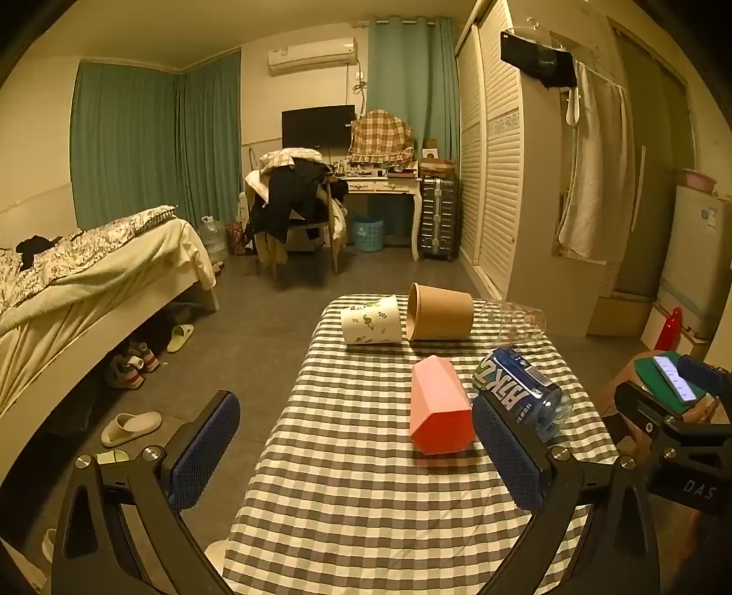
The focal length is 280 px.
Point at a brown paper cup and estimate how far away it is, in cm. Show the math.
Pixel: (438, 315)
Edges: (439, 288), (439, 339)
Apparent size = 339 − 288 = 51 px
Actual size ≈ 7.5 cm
Depth = focal length × actual size ÷ apparent size = 280 × 7.5 ÷ 51 = 41.2 cm
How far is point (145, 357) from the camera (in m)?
1.04
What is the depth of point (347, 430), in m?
0.28
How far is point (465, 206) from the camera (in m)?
2.18
